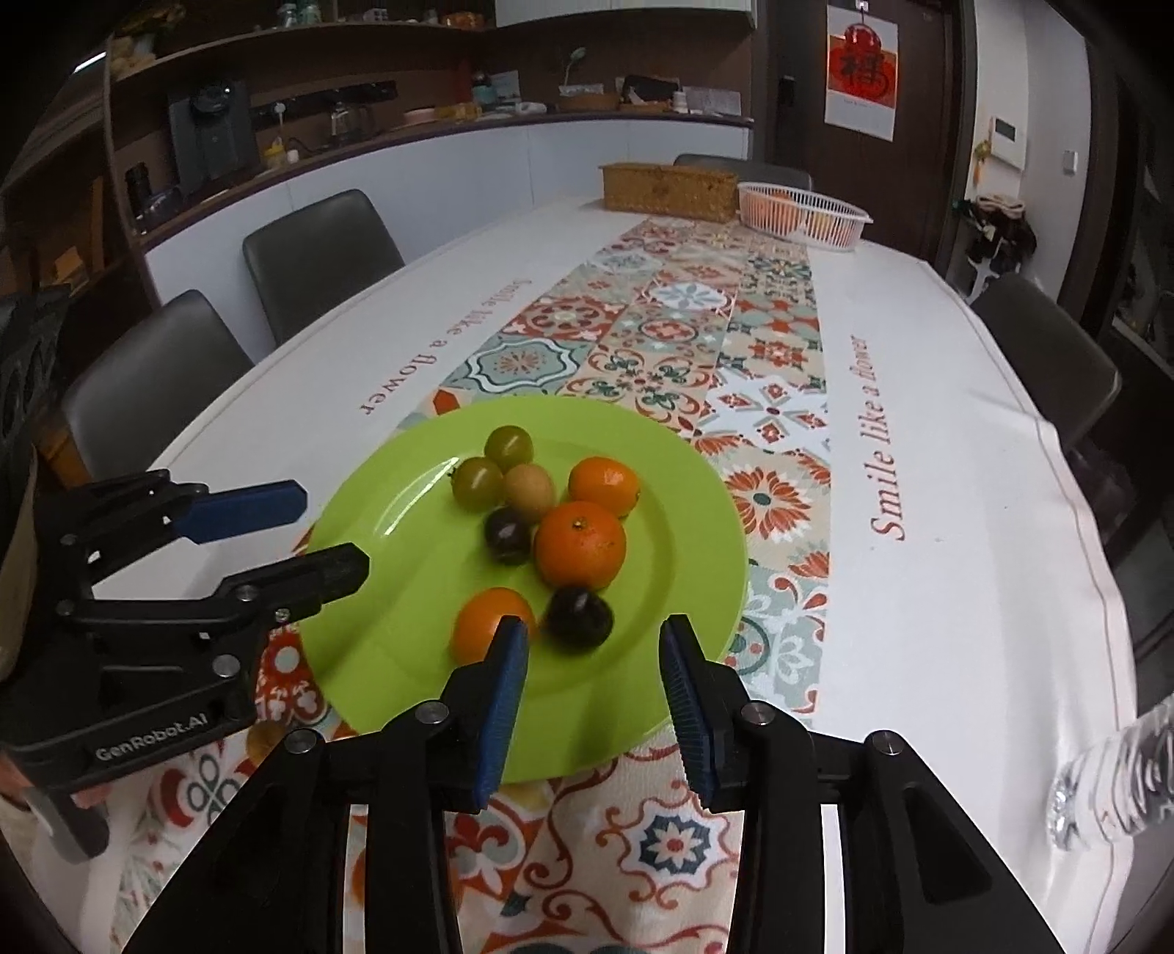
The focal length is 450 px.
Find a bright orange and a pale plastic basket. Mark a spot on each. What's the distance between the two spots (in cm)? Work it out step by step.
Bright orange: pixel (580, 544), depth ≈ 18.5 cm
Pale plastic basket: pixel (789, 213), depth ≈ 60.4 cm
Offset across the image ≈ 61.6 cm
Depth offset = 60.4 − 18.5 = 41.9 cm
Total distance = √(offset across the image² + depth offset²) = √(61.6² + 41.9²) = 74.5 cm
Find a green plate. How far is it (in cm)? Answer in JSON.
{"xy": [376, 647], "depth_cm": 17.8}
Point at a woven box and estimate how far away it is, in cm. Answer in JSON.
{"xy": [633, 187], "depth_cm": 71.0}
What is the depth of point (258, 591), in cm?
9.9
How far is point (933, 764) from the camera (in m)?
0.14
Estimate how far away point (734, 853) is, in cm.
12.7
